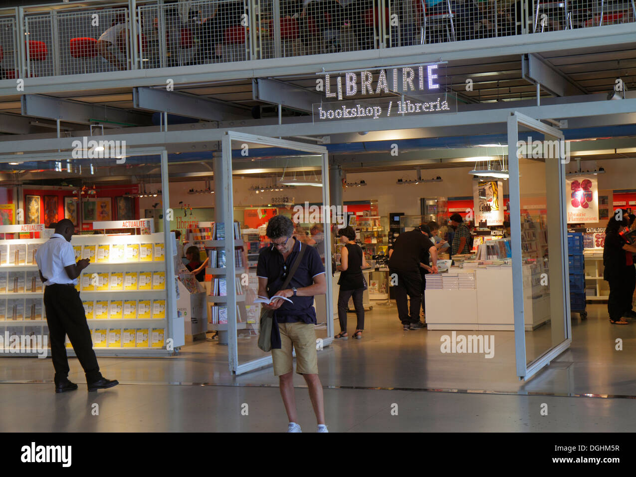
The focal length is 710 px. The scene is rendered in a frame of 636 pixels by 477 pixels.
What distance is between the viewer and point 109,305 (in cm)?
926

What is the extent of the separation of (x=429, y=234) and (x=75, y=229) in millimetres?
5370

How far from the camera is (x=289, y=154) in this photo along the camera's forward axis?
29.3 feet

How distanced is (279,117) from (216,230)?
1704 millimetres

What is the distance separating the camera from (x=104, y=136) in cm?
936

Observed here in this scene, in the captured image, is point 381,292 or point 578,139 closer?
point 578,139

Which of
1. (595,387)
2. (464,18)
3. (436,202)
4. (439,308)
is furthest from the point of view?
(436,202)

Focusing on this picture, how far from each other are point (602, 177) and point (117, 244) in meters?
12.3

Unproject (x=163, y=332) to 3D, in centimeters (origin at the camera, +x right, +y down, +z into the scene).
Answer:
(-199, 121, 911)

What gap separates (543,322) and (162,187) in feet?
15.9

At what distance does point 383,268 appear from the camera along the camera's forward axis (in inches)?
593

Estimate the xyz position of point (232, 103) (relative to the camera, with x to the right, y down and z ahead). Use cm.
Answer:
(-135, -215, 1119)

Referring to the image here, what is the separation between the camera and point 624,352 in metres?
8.24

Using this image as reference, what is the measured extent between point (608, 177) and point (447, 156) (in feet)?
17.9

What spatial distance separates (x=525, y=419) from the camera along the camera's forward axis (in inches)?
215

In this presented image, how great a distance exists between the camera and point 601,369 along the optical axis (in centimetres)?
730

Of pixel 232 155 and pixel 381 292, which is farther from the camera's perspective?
pixel 381 292

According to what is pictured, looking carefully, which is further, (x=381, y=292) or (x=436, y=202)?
(x=436, y=202)

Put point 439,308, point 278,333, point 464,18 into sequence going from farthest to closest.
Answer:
point 439,308 > point 464,18 > point 278,333

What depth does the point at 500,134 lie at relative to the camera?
11053 mm

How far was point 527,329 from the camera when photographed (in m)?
6.83

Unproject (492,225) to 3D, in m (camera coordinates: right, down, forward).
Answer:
(3.94, -0.29, 15.93)

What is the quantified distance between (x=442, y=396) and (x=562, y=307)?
2.70 m
